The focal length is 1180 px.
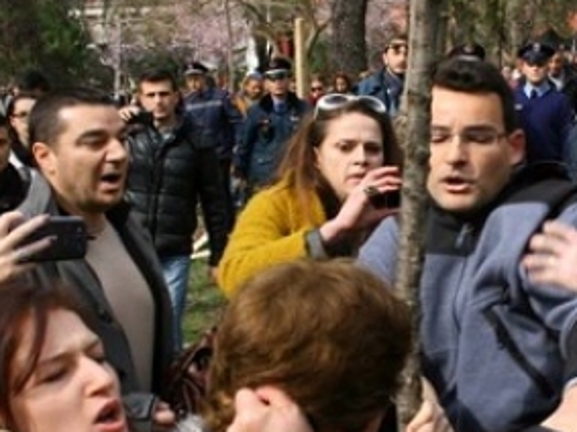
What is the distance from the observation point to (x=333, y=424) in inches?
82.3

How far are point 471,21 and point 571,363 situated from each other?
28.5 metres

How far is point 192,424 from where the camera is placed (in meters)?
2.10

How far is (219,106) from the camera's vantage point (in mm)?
12568

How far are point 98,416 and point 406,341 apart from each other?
616mm

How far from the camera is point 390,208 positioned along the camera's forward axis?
4.04m

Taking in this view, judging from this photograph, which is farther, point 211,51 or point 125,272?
point 211,51

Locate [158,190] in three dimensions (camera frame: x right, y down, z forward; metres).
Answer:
(-0.89, -0.17, 8.38)

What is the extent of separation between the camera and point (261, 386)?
2.02 meters

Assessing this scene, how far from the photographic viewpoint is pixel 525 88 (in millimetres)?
11331

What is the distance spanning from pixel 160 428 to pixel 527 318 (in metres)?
0.96

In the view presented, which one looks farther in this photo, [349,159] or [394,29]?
[394,29]

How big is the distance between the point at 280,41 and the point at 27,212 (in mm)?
34227

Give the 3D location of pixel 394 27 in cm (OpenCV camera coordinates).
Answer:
(447, -786, 4999)

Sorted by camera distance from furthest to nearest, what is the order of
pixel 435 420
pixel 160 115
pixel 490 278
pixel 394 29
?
1. pixel 394 29
2. pixel 160 115
3. pixel 490 278
4. pixel 435 420

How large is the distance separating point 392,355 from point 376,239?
1333mm

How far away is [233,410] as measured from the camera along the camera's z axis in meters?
2.05

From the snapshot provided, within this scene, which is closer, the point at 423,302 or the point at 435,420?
the point at 435,420

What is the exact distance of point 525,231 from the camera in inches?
118

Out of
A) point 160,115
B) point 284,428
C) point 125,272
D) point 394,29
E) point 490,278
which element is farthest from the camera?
point 394,29

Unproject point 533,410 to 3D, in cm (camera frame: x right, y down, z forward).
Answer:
(62, 49, 293)

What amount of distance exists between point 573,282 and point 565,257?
0.21ft

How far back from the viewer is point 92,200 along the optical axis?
407 cm
